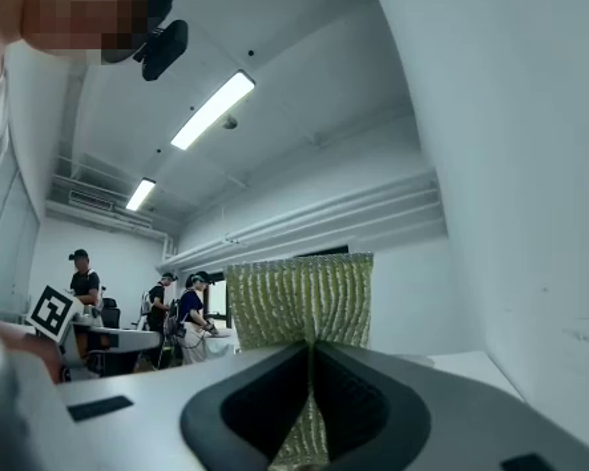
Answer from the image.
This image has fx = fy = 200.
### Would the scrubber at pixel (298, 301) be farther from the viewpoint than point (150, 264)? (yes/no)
no

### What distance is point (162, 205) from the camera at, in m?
approximately 4.122m

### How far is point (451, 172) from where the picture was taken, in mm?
approximately 900mm

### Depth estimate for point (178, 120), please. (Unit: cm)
approximately 237.1cm

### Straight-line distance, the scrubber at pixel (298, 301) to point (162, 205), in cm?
approximately 503.5cm

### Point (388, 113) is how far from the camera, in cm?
approximately 216.8cm

